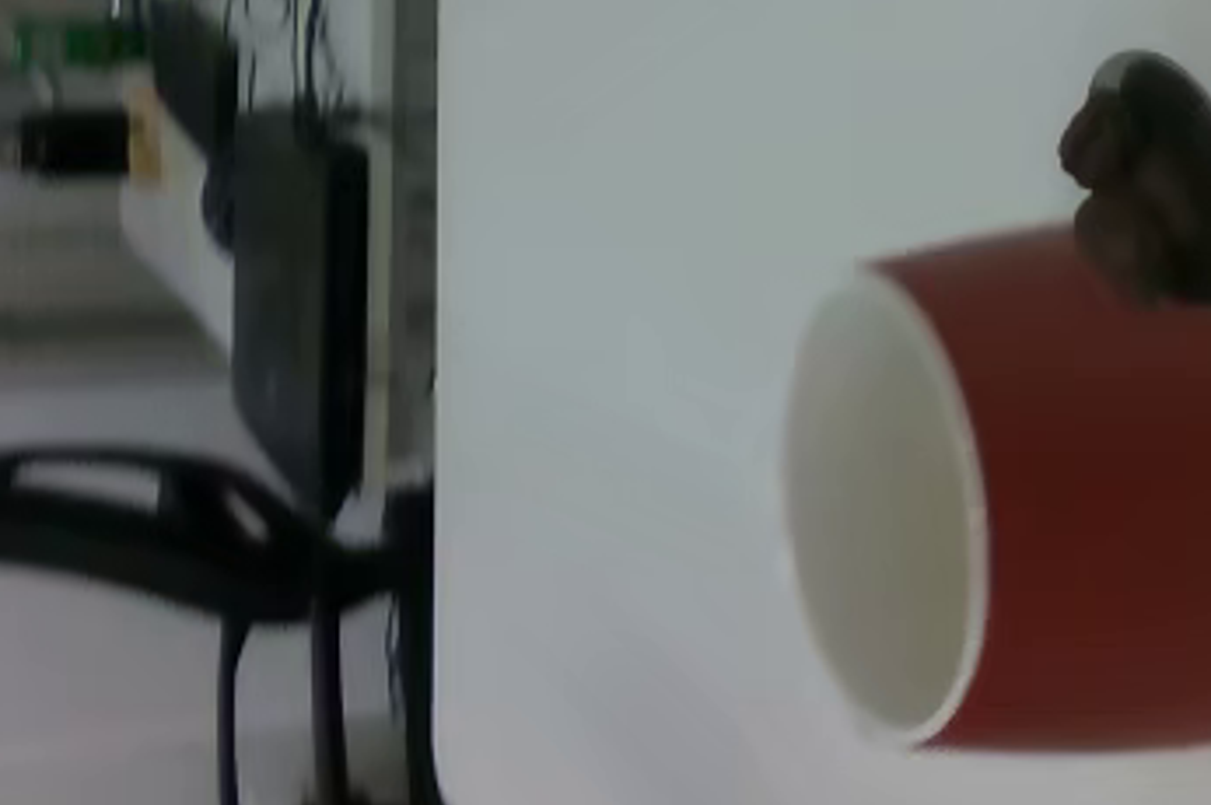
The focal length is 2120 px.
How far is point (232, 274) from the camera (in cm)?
162.7
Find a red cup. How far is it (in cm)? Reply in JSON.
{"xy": [1062, 491], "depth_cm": 31.9}
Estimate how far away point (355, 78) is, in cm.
137.9
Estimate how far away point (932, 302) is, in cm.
33.6
